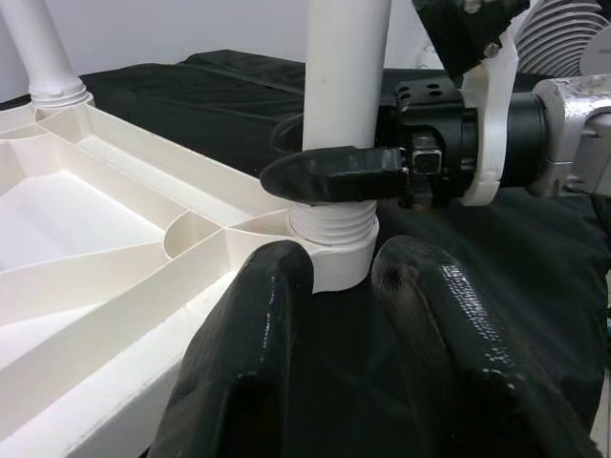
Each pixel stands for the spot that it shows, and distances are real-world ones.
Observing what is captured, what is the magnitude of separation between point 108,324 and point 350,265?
12.5cm

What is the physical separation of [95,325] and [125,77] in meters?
0.491

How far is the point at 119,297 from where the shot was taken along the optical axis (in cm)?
17.0

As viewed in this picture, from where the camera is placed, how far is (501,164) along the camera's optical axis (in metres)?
0.183

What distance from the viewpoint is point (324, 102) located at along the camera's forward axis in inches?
7.52

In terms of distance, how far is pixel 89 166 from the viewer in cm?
31.7

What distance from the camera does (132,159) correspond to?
35.3 cm

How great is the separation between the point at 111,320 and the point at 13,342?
0.212ft

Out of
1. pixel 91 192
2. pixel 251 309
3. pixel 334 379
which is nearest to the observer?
pixel 251 309

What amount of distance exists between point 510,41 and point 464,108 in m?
0.035

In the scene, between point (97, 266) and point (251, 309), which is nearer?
point (251, 309)

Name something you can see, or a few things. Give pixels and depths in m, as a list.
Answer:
- threaded socket [334, 239]: 0.215 m

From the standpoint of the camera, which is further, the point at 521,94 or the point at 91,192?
the point at 91,192

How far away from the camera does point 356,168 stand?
0.609ft

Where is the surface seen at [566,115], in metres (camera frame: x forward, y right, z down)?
(0.175, 0.117, -0.052)

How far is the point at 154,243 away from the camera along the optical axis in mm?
211

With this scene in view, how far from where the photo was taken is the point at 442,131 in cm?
18.5

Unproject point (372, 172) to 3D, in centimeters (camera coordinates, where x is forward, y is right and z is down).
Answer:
(18.6, 3.1, -2.8)
